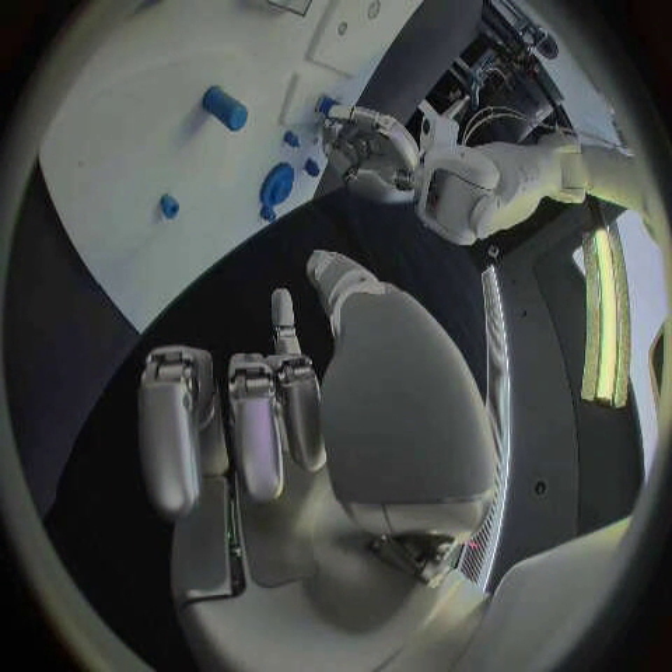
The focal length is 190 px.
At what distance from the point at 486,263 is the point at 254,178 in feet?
9.883

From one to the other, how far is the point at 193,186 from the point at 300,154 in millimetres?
172

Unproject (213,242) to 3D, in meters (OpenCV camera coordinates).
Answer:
(-0.159, -0.099, 0.217)

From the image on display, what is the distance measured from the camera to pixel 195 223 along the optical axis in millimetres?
165

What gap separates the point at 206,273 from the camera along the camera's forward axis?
246 mm

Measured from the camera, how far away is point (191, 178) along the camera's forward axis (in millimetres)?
122

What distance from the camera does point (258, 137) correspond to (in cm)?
15.5

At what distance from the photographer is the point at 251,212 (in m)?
0.246

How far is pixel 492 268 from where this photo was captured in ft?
6.622

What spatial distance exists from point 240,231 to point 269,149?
0.370ft

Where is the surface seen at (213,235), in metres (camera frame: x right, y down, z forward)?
(-0.154, -0.103, 0.208)

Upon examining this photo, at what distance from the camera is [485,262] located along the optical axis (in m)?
2.057

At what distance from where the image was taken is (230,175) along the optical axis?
0.163m

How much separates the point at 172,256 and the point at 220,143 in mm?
112

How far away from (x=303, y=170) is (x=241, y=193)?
5.11 inches

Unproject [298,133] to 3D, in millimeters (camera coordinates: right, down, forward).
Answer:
(-43, -215, 197)

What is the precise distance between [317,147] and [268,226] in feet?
0.466

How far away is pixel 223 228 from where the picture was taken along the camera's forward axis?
0.709 ft

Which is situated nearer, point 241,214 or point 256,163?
point 256,163
